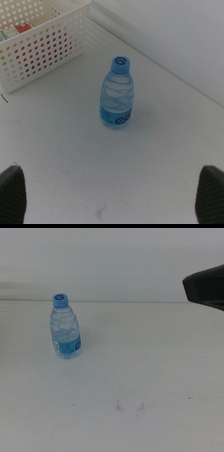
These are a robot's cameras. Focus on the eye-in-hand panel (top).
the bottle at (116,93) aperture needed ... 6 cm
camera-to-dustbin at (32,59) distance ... 62 cm
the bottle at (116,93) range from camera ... 50 cm
